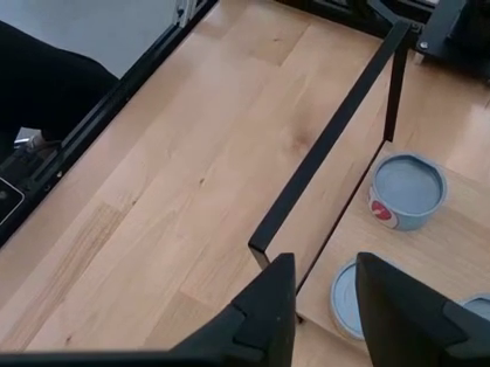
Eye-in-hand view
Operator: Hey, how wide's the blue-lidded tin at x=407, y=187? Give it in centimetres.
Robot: Roughly 6.1 centimetres
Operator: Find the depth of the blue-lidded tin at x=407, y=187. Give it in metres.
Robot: Roughly 0.334 metres
